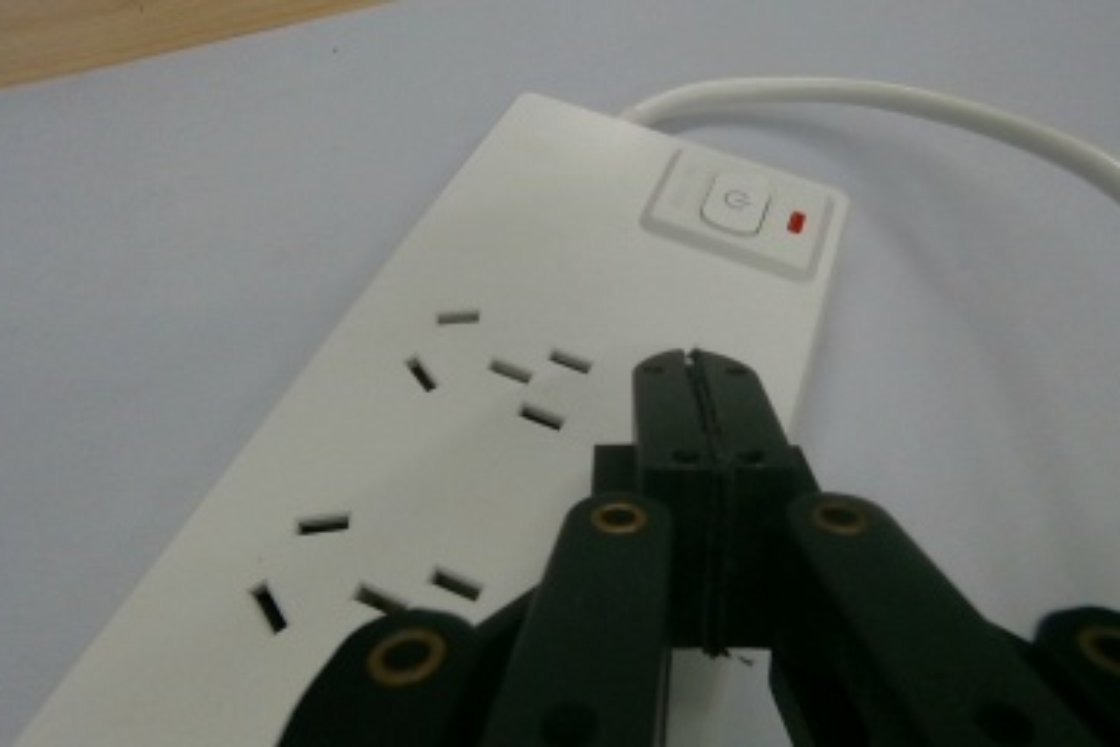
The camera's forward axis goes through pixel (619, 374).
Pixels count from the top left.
Estimate the camera-relative 3D coordinates of the white power strip. Units: centimeters. Axes: x right, y down, z forward.
[-2.6, 0.2, 12.0]
Camera-frame coordinates of the rocker switch (x right, y down, z forward), in centimeters?
[2.4, -3.6, 14.6]
